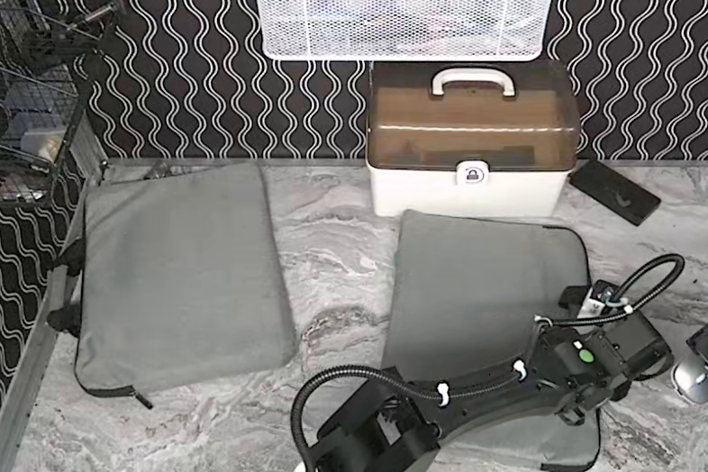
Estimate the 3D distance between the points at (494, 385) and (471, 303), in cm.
36.2
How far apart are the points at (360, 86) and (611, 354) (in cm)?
62.9
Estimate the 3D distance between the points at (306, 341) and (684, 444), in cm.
54.1
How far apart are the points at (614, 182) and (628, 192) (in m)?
0.03
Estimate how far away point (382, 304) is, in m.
1.04
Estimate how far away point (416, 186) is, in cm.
108.6
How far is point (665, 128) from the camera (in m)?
1.22
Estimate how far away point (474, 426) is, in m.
0.64
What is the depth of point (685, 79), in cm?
114.1
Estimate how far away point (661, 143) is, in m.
1.24
